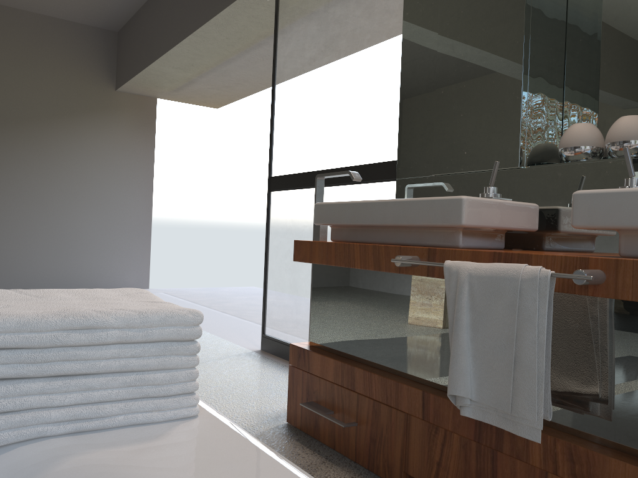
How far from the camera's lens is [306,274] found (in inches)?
217

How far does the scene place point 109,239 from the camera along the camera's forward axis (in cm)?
642

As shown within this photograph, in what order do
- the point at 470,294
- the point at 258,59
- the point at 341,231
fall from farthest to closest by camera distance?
1. the point at 258,59
2. the point at 341,231
3. the point at 470,294

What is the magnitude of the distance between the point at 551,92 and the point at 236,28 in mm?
3001

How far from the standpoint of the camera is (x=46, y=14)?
5.98 meters

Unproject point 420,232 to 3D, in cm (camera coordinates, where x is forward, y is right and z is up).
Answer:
(172, 32, 0)

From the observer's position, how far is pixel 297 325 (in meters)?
8.32

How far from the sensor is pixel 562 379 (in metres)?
1.25

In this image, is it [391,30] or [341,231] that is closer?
[341,231]

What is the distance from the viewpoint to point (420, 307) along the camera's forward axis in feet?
5.35

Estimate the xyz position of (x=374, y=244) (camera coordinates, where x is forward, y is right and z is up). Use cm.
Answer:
(174, 17, -4)

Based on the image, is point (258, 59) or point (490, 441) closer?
point (490, 441)

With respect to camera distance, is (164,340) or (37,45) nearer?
(164,340)

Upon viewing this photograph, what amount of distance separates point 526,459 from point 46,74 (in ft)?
20.6

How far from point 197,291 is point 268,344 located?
11.3 ft

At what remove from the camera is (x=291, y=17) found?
359 inches

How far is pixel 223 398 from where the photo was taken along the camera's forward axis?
2410mm

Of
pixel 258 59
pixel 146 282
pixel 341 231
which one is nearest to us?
pixel 341 231

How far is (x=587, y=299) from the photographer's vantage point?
121 centimetres

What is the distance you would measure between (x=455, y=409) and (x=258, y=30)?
3.62m

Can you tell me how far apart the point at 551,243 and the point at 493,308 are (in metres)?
0.62

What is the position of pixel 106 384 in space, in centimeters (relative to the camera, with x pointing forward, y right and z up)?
(61, -23, -17)

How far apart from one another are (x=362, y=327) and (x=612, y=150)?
3.07ft
